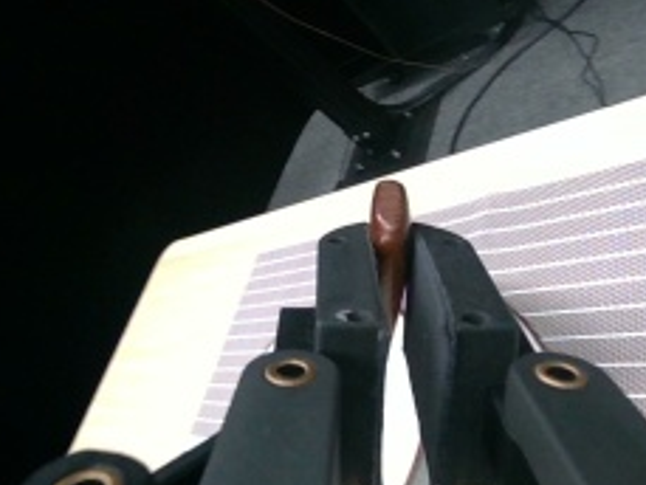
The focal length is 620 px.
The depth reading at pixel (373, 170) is 1.592 metres.
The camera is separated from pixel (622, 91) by 1.189 metres.
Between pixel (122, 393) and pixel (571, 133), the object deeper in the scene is pixel (122, 393).
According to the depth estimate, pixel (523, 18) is 1.534 metres from the camera.
